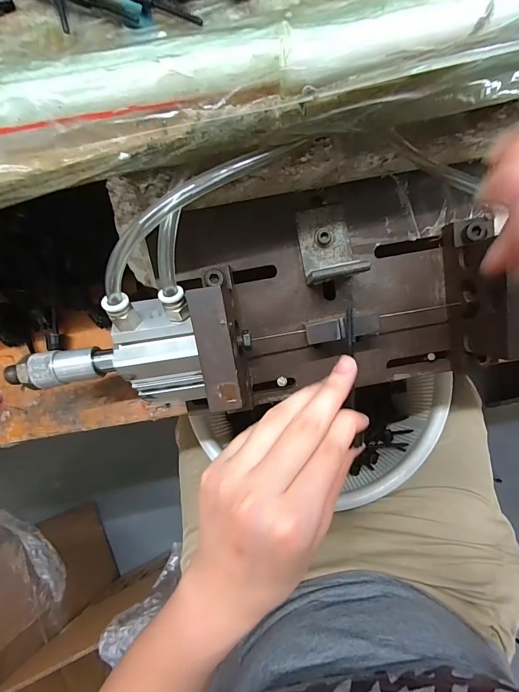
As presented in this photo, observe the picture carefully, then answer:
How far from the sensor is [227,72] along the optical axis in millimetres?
159

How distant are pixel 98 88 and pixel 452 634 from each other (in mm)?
441

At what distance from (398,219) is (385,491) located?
33.4 cm

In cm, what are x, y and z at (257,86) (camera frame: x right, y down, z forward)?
(0.1, -11.1, 16.4)

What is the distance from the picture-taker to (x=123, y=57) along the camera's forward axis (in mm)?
162

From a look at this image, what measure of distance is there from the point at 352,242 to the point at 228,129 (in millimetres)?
118

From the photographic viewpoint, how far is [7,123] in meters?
0.170

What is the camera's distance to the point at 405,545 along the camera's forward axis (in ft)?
1.222

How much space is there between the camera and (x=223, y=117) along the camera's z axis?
16.9 centimetres

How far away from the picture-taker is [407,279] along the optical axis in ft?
0.837

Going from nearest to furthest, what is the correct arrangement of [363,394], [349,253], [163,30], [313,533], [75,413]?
[313,533] < [163,30] < [349,253] < [75,413] < [363,394]

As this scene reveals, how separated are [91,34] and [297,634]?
425 mm

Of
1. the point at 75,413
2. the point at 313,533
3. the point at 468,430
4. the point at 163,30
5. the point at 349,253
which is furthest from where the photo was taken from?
the point at 468,430

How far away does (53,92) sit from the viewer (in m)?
0.165

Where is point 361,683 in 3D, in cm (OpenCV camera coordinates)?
(6.9, 22.5, 20.1)

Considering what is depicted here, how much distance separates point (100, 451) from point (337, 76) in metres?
1.237

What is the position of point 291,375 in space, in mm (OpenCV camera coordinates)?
(27, 26, 268)

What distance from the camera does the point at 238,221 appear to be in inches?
10.80

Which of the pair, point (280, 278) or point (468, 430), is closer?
point (280, 278)

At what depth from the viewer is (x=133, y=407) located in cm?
30.0

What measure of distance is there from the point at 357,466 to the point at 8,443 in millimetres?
412

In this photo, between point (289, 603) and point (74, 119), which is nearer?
point (74, 119)

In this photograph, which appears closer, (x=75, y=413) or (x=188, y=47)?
(x=188, y=47)
